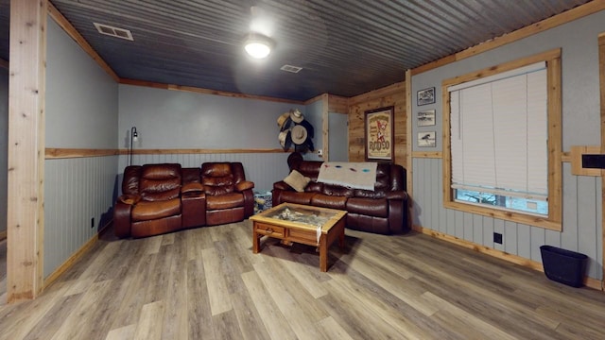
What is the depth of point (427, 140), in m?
3.491
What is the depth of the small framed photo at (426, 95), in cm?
346.9
